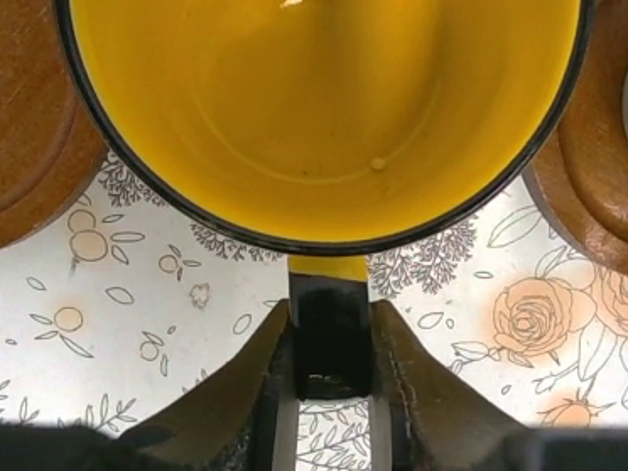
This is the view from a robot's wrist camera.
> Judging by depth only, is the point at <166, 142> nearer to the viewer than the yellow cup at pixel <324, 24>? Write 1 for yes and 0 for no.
1
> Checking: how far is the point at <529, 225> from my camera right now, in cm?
Looking through the camera, the point at <529, 225> is about 20.7 cm away.
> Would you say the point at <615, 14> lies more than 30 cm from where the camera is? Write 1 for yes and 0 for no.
0
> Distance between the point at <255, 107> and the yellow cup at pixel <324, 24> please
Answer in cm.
The yellow cup at pixel <324, 24> lies at a distance from the point at <255, 107> of about 2.8 cm.
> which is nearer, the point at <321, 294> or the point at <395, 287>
Comparing the point at <321, 294> with the point at <395, 287>, the nearer to the camera is the point at <321, 294>.
